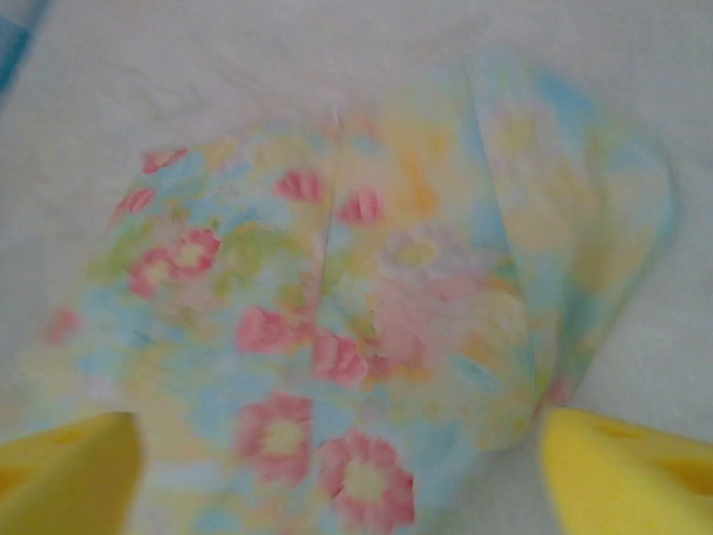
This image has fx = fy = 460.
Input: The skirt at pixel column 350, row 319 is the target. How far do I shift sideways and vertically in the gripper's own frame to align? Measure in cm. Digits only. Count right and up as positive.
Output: (0.9, -9.6)
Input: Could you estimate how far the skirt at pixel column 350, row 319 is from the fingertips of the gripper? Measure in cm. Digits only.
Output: 21.1
